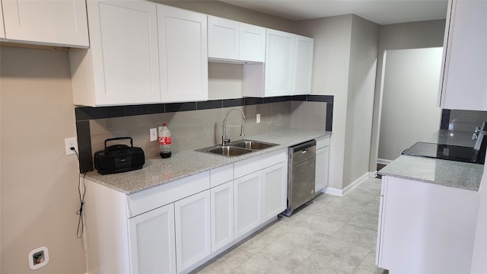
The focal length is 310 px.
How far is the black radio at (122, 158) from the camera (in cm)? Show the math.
Edge pixels: (93, 155), (144, 155)
True span ≈ 37.5 cm
Span in pixels = 144 - 93 = 51 px
Distance from the camera = focal length * true span / span in pixels = 310 * 37.5 / 51 = 227.9 cm
